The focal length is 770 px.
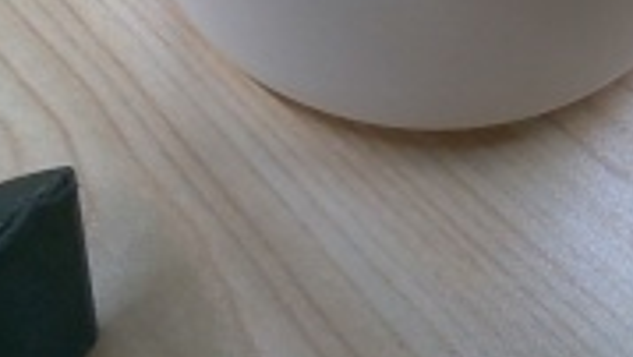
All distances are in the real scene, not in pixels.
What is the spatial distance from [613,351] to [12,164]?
85 mm

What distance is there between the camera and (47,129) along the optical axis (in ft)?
0.373

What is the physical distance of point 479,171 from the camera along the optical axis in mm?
105

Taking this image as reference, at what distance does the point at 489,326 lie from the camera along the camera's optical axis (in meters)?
0.097

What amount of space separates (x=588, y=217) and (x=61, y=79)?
0.257ft

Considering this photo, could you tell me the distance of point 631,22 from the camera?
8.4 cm

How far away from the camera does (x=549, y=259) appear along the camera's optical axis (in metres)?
0.099

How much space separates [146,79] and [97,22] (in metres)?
0.013

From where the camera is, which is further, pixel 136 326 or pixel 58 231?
pixel 136 326

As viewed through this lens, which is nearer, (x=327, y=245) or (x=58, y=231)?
(x=58, y=231)

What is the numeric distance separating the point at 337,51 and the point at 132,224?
1.51 inches

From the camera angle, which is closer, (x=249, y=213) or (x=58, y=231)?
(x=58, y=231)

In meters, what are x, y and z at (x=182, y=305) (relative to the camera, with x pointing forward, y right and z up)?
(0.102, -0.017, -0.016)

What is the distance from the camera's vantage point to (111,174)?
11.0cm

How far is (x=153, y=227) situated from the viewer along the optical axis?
0.349 ft

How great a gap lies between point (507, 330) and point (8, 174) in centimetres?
7.1

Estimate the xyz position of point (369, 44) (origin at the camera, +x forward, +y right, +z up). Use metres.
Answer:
(0.086, 0.006, 0.015)

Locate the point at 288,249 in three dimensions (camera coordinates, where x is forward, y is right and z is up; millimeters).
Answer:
(103, -3, -9)

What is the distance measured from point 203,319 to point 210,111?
0.030 metres

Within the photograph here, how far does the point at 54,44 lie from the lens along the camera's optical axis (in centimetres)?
11.9

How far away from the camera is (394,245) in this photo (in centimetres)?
10.2
